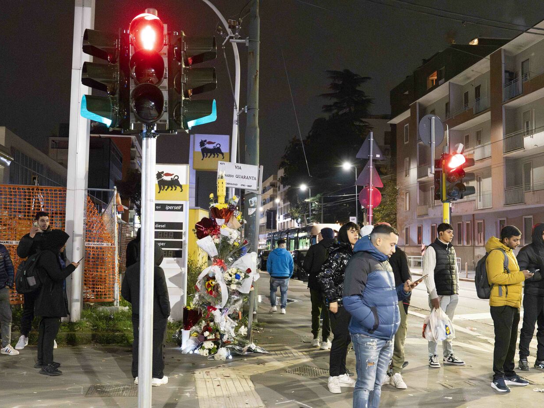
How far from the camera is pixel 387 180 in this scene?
2094 inches

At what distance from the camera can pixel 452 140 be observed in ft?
138

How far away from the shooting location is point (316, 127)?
2360 inches

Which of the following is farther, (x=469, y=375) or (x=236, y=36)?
(x=236, y=36)

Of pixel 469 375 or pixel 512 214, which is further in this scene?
pixel 512 214

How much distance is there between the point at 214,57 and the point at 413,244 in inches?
1743

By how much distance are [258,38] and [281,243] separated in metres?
6.61

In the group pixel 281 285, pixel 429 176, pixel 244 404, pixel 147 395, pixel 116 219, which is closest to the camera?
pixel 147 395

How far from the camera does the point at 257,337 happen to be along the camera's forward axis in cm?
1058

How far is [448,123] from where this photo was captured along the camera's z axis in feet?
138

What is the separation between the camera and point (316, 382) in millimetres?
7145

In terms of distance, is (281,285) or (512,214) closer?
(281,285)

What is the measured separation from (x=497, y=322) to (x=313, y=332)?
3.79m

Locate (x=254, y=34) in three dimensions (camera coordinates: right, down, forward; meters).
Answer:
(-0.36, -3.44, 11.47)

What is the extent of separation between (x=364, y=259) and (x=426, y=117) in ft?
23.9

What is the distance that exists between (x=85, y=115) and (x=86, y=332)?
583cm

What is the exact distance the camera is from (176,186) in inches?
444

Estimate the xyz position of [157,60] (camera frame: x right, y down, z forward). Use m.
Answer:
(-0.94, -1.18, 4.61)

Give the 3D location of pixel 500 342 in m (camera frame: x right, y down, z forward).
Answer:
(2.78, 1.68, 6.92)

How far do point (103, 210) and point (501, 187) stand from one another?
28847mm

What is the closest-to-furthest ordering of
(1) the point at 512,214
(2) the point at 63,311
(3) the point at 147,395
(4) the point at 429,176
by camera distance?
(3) the point at 147,395, (2) the point at 63,311, (1) the point at 512,214, (4) the point at 429,176

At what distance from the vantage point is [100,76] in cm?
474

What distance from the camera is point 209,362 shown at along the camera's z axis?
816 cm
